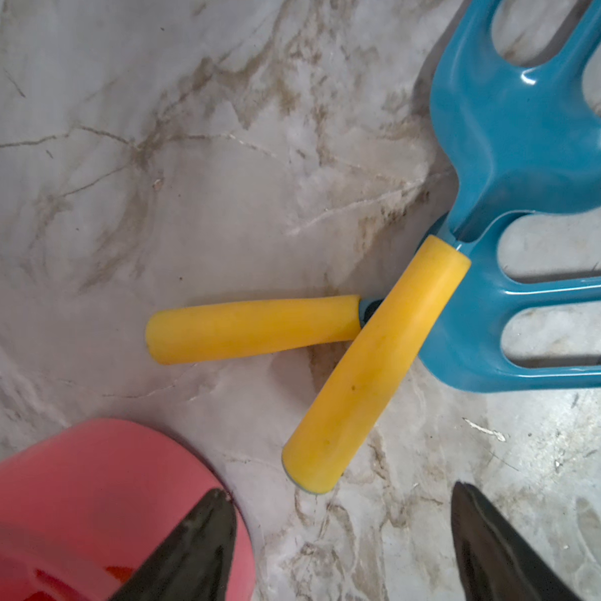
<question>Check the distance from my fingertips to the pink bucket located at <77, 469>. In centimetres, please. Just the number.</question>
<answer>14.1</answer>
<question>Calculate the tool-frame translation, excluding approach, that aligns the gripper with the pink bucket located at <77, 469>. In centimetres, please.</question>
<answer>left: 12.5, down: 4.4</answer>
